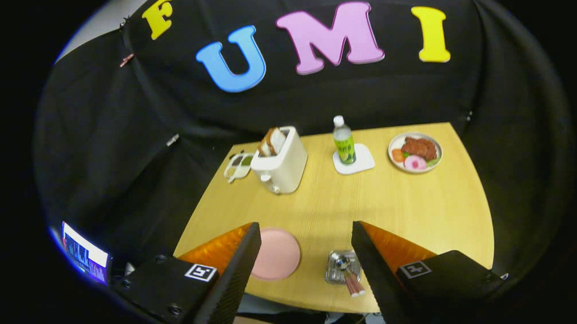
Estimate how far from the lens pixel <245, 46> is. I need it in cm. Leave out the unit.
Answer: 59.5
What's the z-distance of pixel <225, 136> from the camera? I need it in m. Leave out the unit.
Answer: 1.087
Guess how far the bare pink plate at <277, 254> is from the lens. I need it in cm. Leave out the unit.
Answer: 49.2
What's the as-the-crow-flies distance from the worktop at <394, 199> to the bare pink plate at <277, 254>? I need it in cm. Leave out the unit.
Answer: 39.3
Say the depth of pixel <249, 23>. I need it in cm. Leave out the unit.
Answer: 50.7
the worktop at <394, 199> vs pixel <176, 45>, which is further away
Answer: pixel <176, 45>
